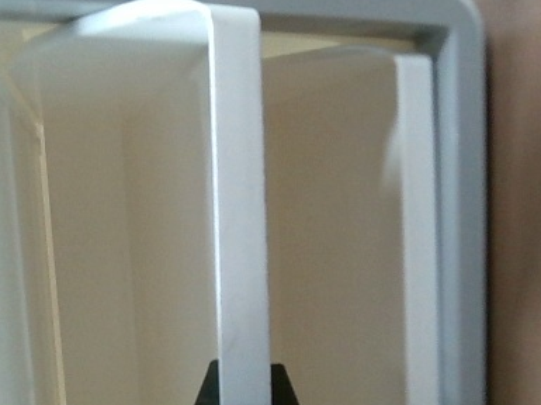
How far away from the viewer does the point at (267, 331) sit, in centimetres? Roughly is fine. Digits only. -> 13
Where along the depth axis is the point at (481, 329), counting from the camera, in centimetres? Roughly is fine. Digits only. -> 18
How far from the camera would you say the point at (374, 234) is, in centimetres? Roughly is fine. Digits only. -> 20
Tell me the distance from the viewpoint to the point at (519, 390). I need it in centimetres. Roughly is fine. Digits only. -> 17
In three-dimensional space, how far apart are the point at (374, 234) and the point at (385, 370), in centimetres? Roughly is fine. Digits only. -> 5
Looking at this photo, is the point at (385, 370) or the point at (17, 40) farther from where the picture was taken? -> point at (385, 370)
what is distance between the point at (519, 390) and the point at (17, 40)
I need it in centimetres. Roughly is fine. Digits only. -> 18
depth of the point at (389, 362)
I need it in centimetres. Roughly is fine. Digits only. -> 19
